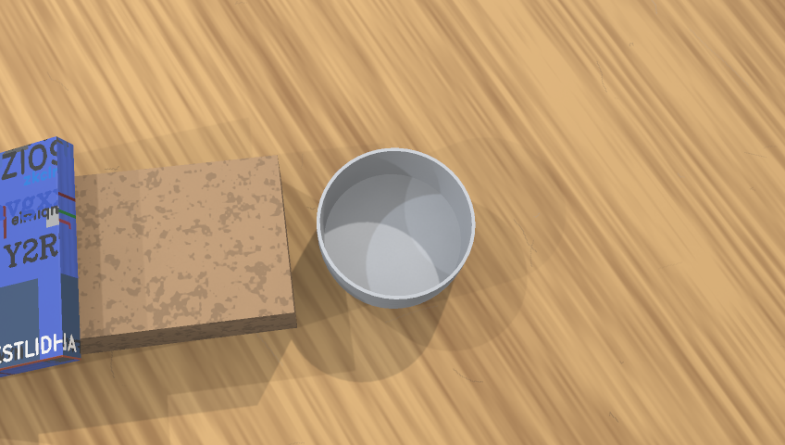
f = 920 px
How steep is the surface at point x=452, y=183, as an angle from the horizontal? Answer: 88°
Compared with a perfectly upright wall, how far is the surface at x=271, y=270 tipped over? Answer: 90°
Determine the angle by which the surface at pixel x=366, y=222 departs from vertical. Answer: 90°
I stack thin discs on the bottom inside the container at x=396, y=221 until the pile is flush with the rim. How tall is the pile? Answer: 0.024 m
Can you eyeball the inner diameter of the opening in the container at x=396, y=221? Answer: 0.063 m
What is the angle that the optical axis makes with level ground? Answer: 72°
